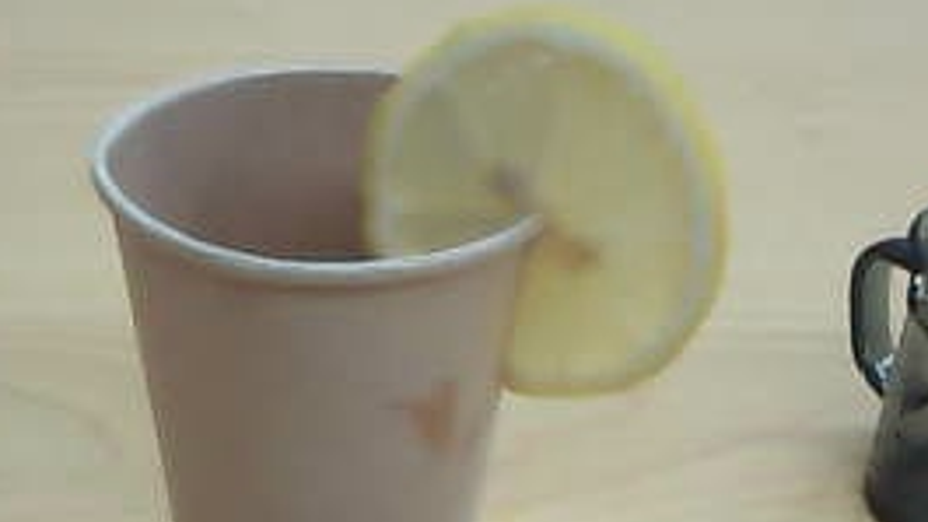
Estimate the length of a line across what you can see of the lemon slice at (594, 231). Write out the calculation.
Actual span ≈ 6.0 cm
Edges: (417, 59), (696, 331)
Span in the image = sqrt((696 - 417)^2 + (331 - 59)^2) = 390 px
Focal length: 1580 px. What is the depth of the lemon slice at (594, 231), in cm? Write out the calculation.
Distance from the camera = focal length * actual span / span in the image = 1580 * 6.0 / 390 = 24.3 cm
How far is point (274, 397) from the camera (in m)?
0.247
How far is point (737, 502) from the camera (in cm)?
34.7
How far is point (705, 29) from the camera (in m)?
0.576
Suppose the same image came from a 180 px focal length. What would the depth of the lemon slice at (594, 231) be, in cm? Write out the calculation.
Distance from the camera = focal length * actual span / span in the image = 180 * 6.0 / 390 = 2.8 cm
